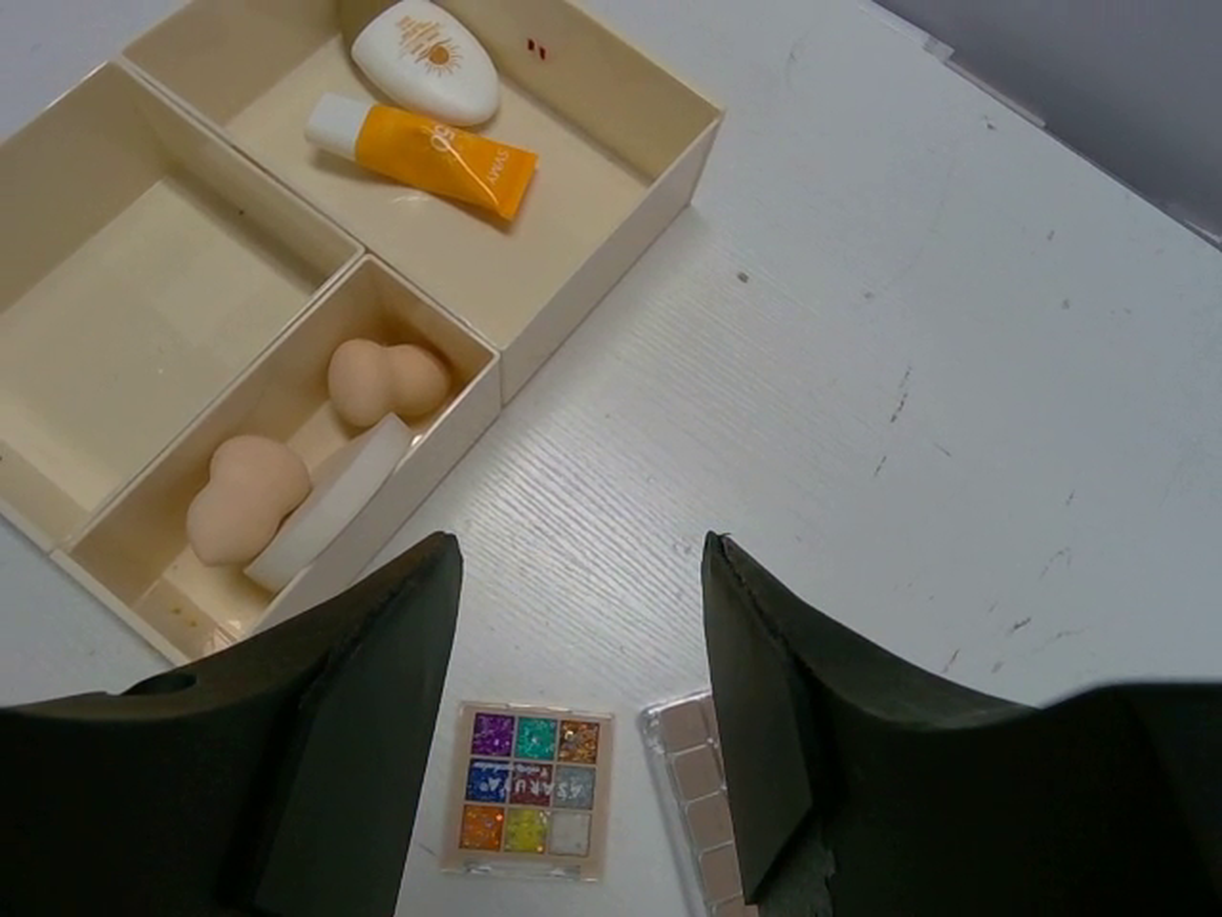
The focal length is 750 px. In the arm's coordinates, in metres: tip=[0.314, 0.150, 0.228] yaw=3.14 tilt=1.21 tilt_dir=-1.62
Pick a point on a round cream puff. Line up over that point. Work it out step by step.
Round cream puff: pixel (335, 501)
Spot straight below the gripper: (545, 647)
Gap right in the picture ≈ -0.082 m
Gap up in the picture ≈ 0.043 m
Picture right, in the arm's axes = (cos(yaw), sin(yaw)) = (cos(3.14), sin(3.14)) = (-1.000, 0.002)
Picture up, in the arm's axes = (-sin(yaw), cos(yaw)) = (-0.002, -1.000)
Move = gap right × picture right + gap up × picture up = -0.082 × (-1.000, 0.002) + 0.043 × (-0.002, -1.000) = (0.082, -0.043) m
New position = tip + move = (0.314, 0.150) + (0.082, -0.043) = (0.396, 0.107) m
Distance to move = √(0.082² + (-0.043)²) = 0.093 m
Lined up before moving (within 0.02 m)? 0.093 ≥ 0.02, so no
